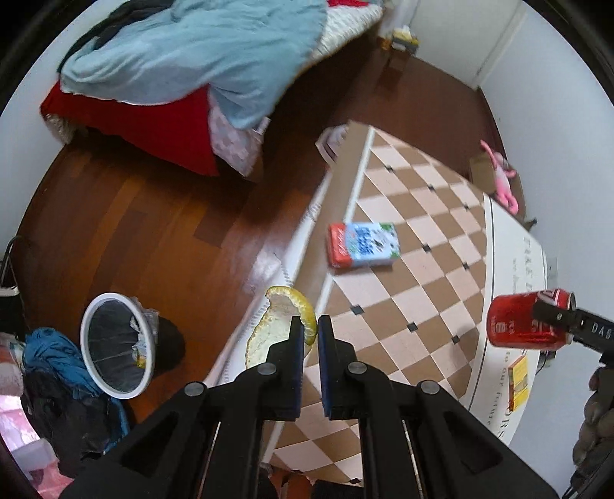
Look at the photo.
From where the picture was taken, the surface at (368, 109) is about 104.3 centimeters away.
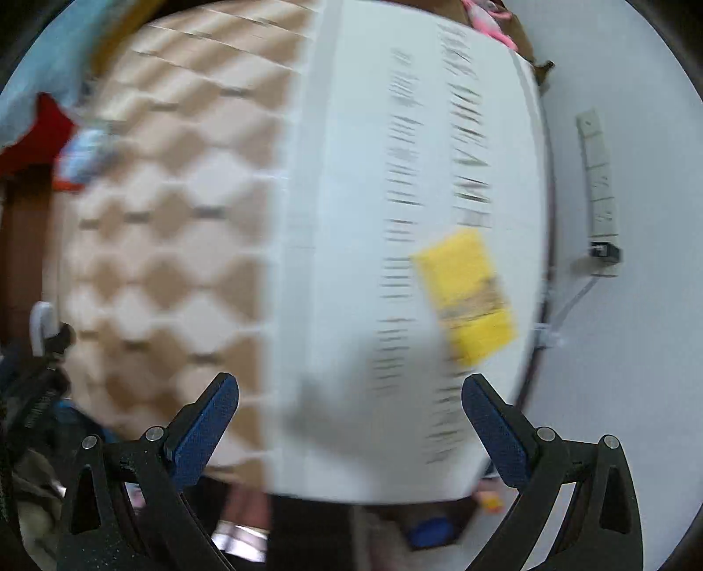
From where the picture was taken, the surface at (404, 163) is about 20.0 centimeters away.
